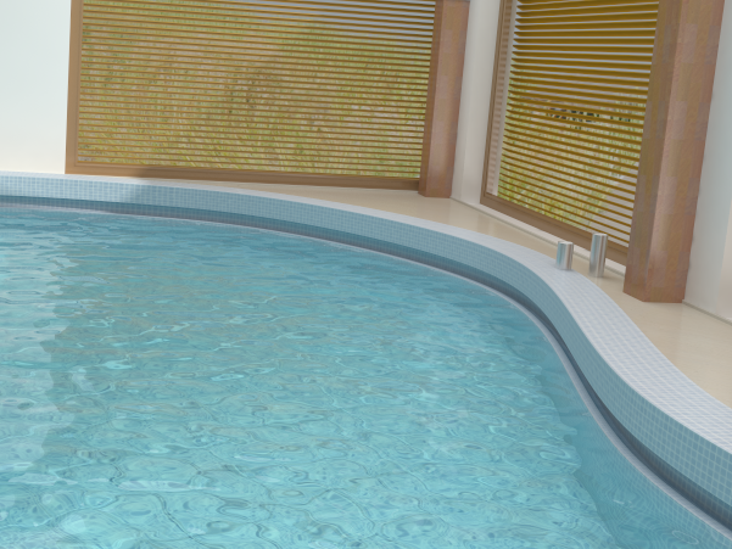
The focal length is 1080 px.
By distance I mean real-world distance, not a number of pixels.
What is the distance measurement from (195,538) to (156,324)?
303cm

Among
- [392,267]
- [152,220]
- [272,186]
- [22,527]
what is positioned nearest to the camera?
[22,527]

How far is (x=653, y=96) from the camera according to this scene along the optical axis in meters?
7.44

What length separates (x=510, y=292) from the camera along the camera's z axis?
8589 mm

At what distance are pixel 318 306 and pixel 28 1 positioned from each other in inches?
220

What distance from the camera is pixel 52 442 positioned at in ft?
15.4

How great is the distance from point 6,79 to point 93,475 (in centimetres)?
785

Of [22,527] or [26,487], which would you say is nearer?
[22,527]

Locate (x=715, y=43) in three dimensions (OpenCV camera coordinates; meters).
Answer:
(2.28, -1.52, 7.24)

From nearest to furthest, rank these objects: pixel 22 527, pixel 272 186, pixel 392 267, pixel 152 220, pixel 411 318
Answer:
pixel 22 527 → pixel 411 318 → pixel 392 267 → pixel 152 220 → pixel 272 186

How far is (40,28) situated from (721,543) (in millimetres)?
9079

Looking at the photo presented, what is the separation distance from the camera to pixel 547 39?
11.0m

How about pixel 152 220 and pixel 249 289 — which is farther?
pixel 152 220

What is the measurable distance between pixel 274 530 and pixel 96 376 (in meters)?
1.96

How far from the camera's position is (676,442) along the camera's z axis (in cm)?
474

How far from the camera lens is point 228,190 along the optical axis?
10.8 meters

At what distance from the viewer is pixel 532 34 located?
450 inches

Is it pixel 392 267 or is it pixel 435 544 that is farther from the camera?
pixel 392 267

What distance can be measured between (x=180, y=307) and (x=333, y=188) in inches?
205

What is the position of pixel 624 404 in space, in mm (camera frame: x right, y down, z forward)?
(1214, 613, 5253)

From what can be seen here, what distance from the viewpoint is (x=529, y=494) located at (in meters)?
4.65

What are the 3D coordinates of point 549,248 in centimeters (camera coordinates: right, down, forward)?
(156, -22, 940)

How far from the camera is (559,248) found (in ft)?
26.2
